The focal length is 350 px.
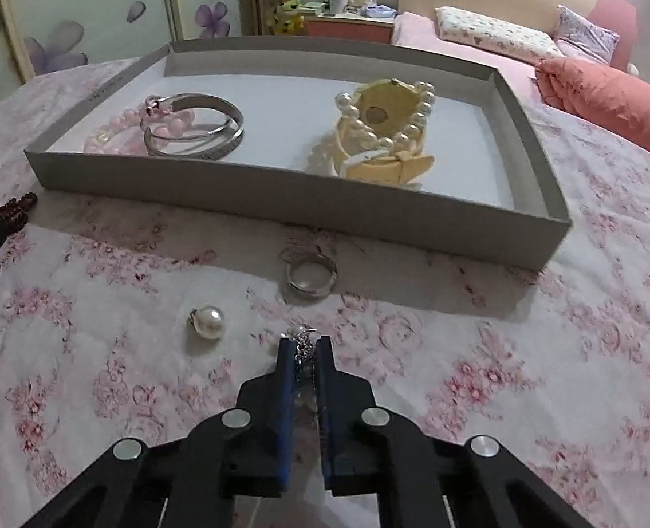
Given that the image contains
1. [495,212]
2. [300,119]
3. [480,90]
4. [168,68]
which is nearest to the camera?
[495,212]

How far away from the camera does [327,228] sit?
16.7 cm

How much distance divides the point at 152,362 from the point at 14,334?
0.087 m

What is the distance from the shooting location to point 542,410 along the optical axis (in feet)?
0.372

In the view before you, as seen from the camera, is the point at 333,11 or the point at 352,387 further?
the point at 333,11

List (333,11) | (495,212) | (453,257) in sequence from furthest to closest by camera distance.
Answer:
(333,11), (453,257), (495,212)

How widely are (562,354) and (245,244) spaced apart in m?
0.156

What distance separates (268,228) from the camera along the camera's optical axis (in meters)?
0.169

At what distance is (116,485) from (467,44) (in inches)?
70.62

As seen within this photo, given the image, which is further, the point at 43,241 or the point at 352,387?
the point at 43,241

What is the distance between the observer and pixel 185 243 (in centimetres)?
16.3

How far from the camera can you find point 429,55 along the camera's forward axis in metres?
0.262

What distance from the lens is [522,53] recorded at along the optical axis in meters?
1.247

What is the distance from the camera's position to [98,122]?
233 millimetres

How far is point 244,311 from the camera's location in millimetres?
141

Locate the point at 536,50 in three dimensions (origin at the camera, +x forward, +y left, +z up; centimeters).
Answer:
(121.7, -101.3, 99.6)

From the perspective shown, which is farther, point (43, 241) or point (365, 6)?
point (365, 6)

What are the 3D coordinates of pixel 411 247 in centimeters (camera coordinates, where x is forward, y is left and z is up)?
(16.3, -4.1, 0.8)

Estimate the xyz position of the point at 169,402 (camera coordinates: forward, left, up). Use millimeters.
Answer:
(115, 57, -52)

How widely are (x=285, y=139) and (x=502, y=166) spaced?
0.476 ft

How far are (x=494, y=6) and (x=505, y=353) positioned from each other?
2117mm

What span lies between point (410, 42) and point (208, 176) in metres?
1.495

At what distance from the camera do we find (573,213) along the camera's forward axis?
0.187m
